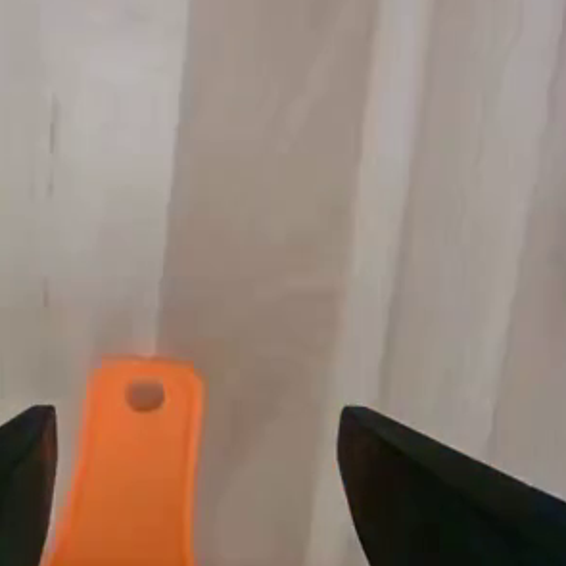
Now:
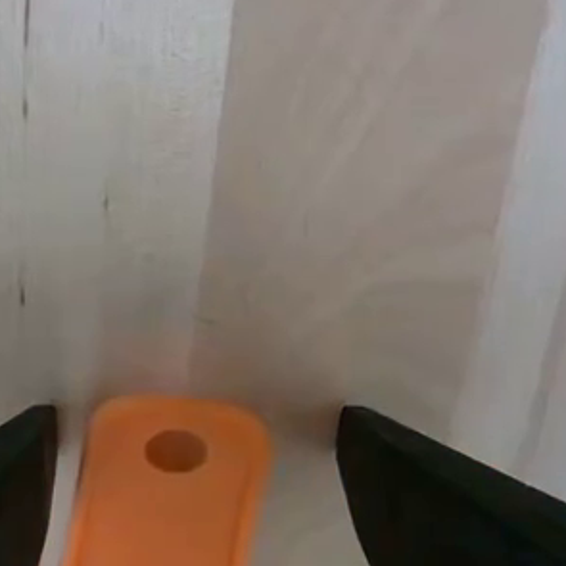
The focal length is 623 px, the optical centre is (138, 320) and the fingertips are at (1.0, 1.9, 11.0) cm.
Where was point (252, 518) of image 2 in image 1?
[196, 448]
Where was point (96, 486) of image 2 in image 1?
[92, 423]
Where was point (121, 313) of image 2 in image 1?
[110, 310]
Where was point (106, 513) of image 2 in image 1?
[99, 444]
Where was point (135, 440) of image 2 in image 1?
[118, 387]
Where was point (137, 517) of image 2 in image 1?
[121, 442]
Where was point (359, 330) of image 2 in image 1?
[263, 320]
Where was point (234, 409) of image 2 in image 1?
[184, 365]
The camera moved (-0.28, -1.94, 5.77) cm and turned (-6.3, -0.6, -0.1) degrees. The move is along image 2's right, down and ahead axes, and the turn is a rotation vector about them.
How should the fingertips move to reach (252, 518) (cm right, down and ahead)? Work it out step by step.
Match in image 1: (196, 448)
Lens distortion: small
With the camera's turn undone = (196, 448) rotated by (6.3, 0.6, 0.1) degrees = (201, 378)
Parallax in y = 378 − 518 = -140 px
Pixels from centre = 378 − 320 = 58 px
Depth = (focal length × move down − pixels from centre × move ahead) / parallax = (623 × (-1.94) − 58 × 5.77) / (-140) = (-1208.62 − 334.66) / (-140) = -1543.28 / (-140) = 11.0 cm
Right of the camera = (x − centre x) × depth / focal length = (252 − 138) × 11.0 / 623 = 2.0 cm
Down from the camera = (y − centre y) × depth / focal length = (518 − 320) × 11.0 / 623 = 3.5 cm
From the fingertips = (right, down, depth) − fingertips = (2.0, 3.5, 11.0) − (1.0, 1.9, 11.0) = (1.0, 1.6, 0.0) cm
Between the fingers? maybe
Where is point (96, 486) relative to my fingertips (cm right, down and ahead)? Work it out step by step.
Match in image 1: (92, 423)
Lens distortion: small
With the camera's turn undone = (92, 423) rotated by (6.3, 0.6, 0.1) degrees = (99, 353)
Parallax in y = 353 − 486 = -133 px
Pixels from centre = 353 − 320 = 33 px
Depth = (focal length × move down − pixels from centre × move ahead) / parallax = (623 × (-1.94) − 33 × 5.77) / (-133) = (-1208.62 − 190.41) / (-133) = -1399.03 / (-133) = 10.5 cm
Right of the camera = (x − centre x) × depth / focal length = (96 − 138) × 10.5 / 623 = -0.7 cm
Down from the camera = (y − centre y) × depth / focal length = (486 − 320) × 10.5 / 623 = 2.8 cm
From the fingertips = (right, down, depth) − fingertips = (-0.7, 2.8, 10.5) − (1.0, 1.9, 11.0) = (-1.7, 0.9, -0.5) cm
Between the fingers? yes
